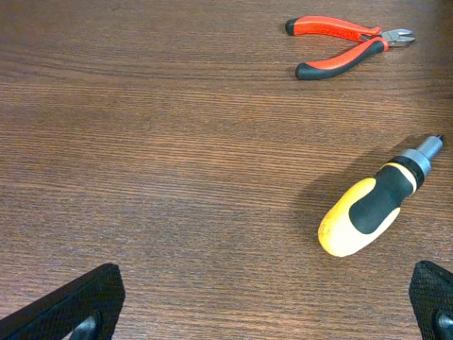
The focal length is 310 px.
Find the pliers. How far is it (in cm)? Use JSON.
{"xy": [376, 39], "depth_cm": 25.4}
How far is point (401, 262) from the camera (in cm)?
18.2
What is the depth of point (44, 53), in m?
0.278
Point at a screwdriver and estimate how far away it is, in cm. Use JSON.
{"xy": [365, 211], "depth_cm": 16.5}
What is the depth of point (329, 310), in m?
0.170
